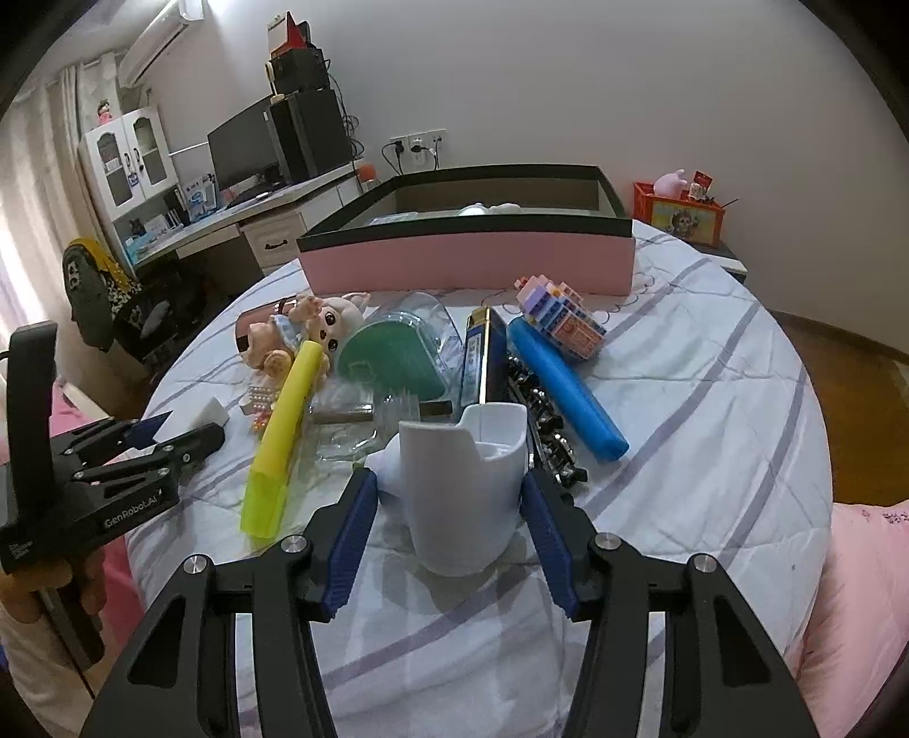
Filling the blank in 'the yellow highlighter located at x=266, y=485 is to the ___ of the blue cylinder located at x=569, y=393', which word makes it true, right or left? left
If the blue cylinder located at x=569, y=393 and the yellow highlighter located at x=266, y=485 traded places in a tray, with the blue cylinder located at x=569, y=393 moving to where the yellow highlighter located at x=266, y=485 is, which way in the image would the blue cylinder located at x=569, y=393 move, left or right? left
